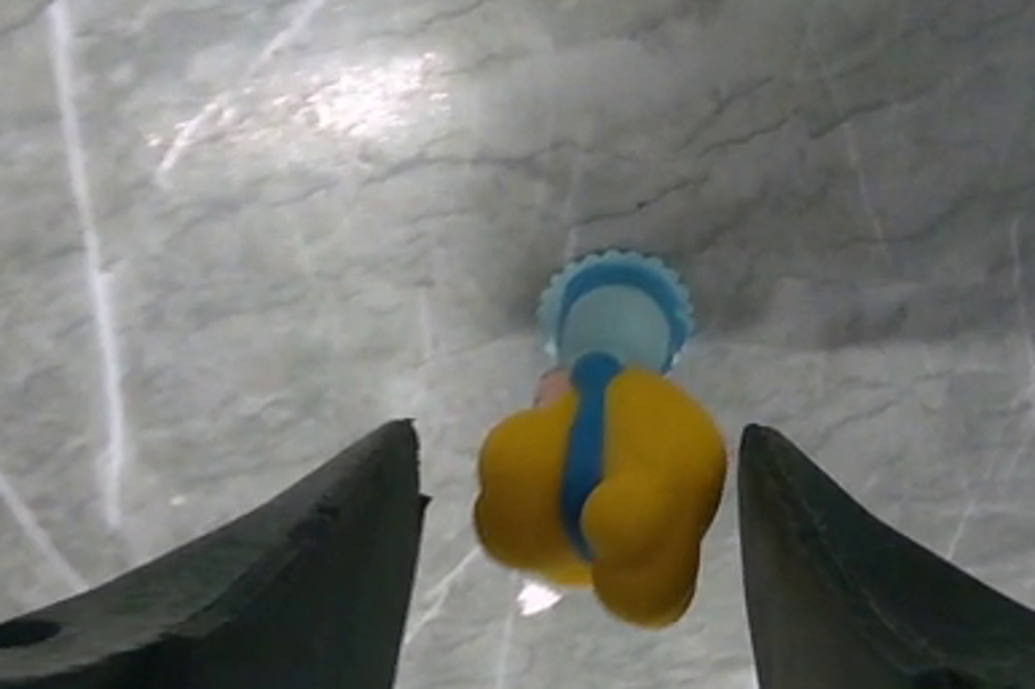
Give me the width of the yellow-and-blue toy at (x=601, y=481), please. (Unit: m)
Around 0.025m, I'd say.

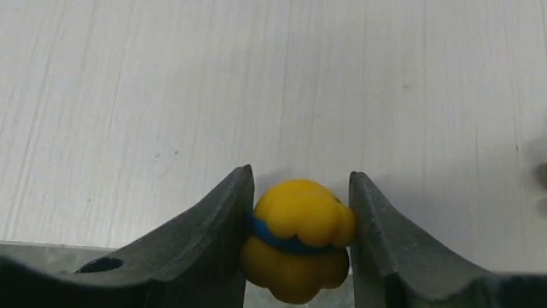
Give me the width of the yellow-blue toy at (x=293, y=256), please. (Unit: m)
Around 0.027m, I'd say.

